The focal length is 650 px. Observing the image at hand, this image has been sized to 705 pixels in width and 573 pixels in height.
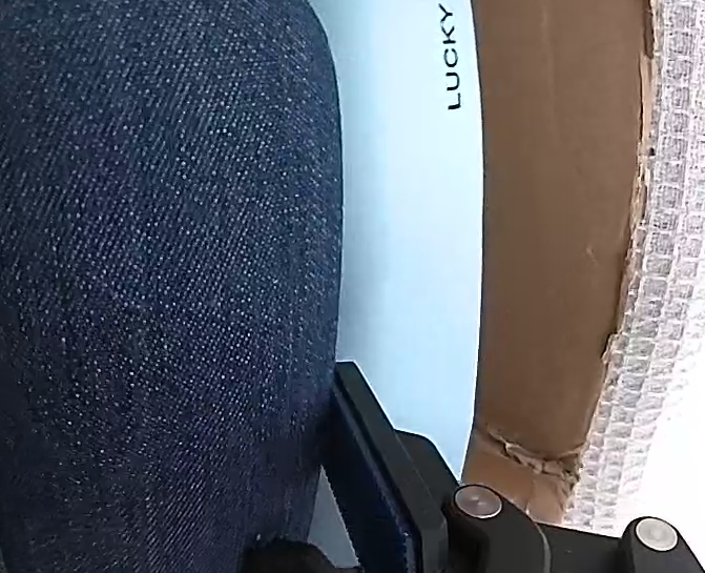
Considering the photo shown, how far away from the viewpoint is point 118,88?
0.248 feet

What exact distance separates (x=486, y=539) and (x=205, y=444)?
0.044 metres

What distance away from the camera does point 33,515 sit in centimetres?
8.7

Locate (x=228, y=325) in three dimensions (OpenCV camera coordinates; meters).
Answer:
(-0.017, 0.006, 0.091)

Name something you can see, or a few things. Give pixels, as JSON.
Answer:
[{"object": "dark blue denim glasses case", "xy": [141, 287]}, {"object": "pale blue case marked LUCKY", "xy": [409, 182]}]

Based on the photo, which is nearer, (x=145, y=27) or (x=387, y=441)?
(x=145, y=27)

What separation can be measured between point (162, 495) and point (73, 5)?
0.238 feet

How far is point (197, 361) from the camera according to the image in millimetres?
90

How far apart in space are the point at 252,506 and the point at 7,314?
5.1 centimetres

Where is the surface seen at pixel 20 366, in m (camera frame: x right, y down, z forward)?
(-0.045, 0.012, 0.081)

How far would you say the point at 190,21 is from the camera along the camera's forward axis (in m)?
0.078

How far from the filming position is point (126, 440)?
8.8cm

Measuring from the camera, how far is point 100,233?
0.260 feet

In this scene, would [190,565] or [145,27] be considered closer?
[145,27]

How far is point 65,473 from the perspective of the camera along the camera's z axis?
3.41 inches

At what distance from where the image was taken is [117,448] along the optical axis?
0.290 feet
